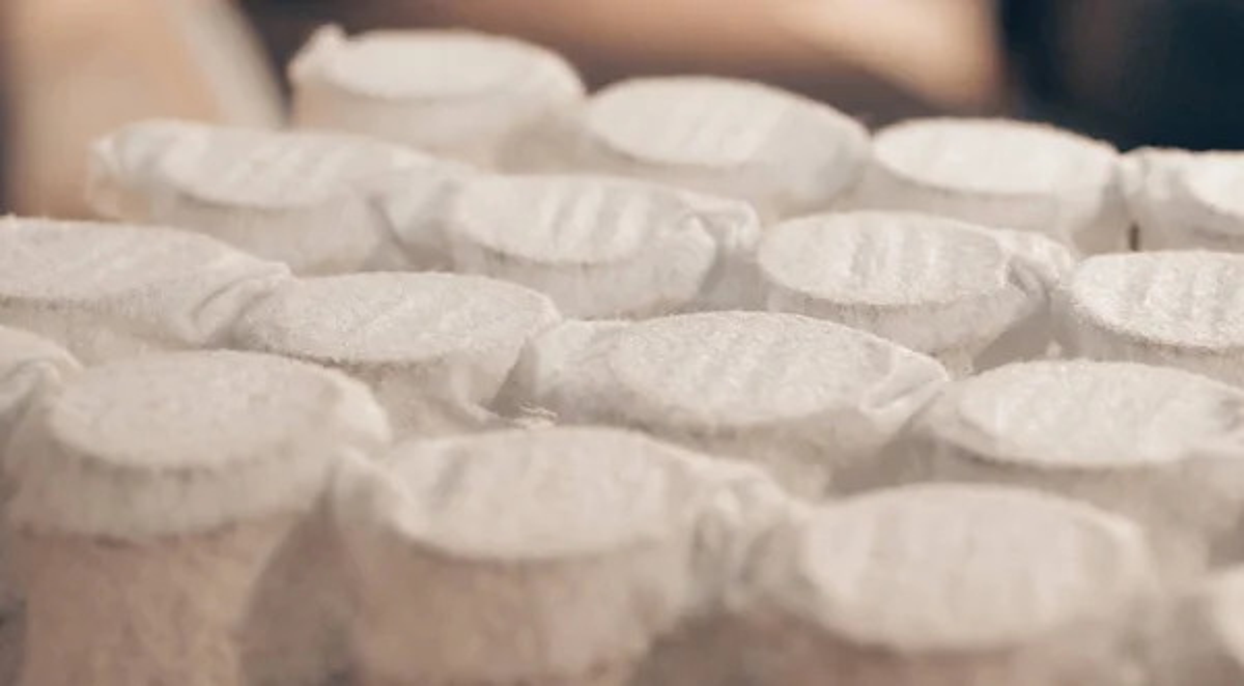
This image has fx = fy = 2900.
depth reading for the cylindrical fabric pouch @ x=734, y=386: 442 millimeters
